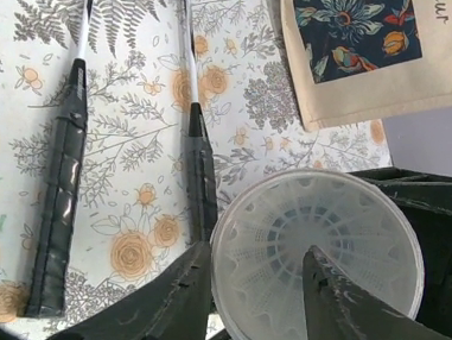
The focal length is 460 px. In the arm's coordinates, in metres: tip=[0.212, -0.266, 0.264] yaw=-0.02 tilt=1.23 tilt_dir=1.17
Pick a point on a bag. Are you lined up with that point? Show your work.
Bag: pixel (403, 16)
Going straight down, the gripper lands at: (249, 256)
Gap right in the picture ≈ 0.320 m
Gap up in the picture ≈ 0.278 m
Picture right, in the arm's axes = (cos(yaw), sin(yaw)) = (cos(-0.02), sin(-0.02)) = (1.000, -0.020)
Picture up, in the arm's axes = (-sin(yaw), cos(yaw)) = (0.020, 1.000)
Move = gap right · picture right + gap up · picture up = 0.320 · (1.000, -0.020) + 0.278 · (0.020, 1.000) = (0.326, 0.272) m
Target = tip + move = (0.212, -0.266) + (0.326, 0.272) = (0.538, 0.006) m
Distance to move = √(0.326² + 0.272²) = 0.425 m
Lined up (within 0.02 m)? 0.425 ≥ 0.02, so no
